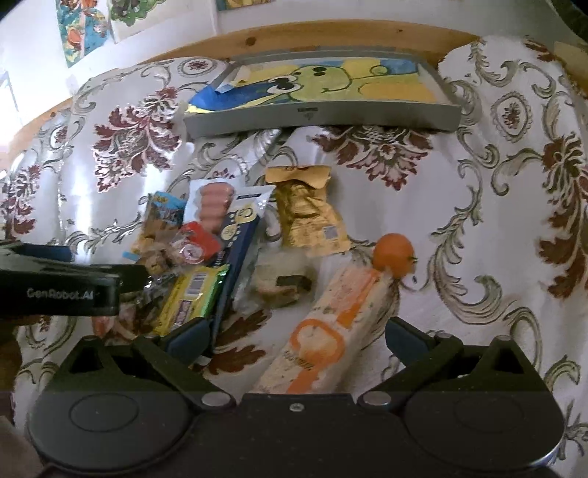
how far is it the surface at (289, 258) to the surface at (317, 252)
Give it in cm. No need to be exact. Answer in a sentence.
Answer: The direct distance between the surface at (289, 258) and the surface at (317, 252) works out to 4 cm.
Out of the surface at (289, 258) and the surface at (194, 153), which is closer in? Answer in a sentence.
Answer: Of the surface at (289, 258) and the surface at (194, 153), the one in front from the camera's view is the surface at (289, 258).
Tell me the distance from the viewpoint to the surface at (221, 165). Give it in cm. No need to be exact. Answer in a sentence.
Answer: The surface at (221, 165) has a depth from the camera of 30 cm.
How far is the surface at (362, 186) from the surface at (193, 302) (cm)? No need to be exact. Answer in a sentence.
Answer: The distance from the surface at (362, 186) to the surface at (193, 302) is 19 cm.
